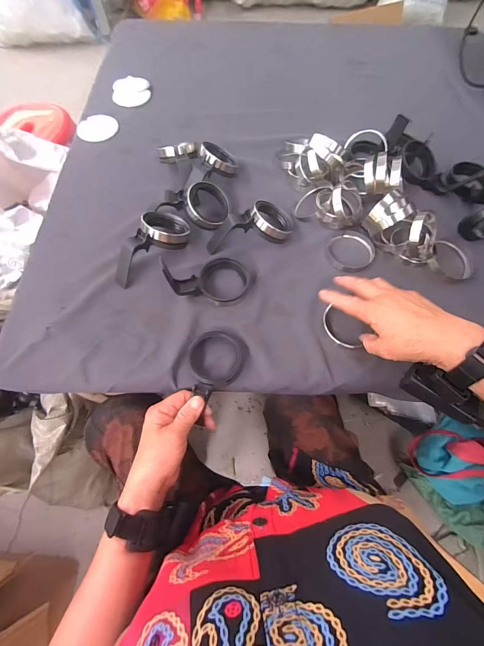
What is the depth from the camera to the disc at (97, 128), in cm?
58.6
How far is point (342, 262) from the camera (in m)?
0.456
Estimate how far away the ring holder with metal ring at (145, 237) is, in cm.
43.2
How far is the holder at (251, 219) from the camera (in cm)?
44.6
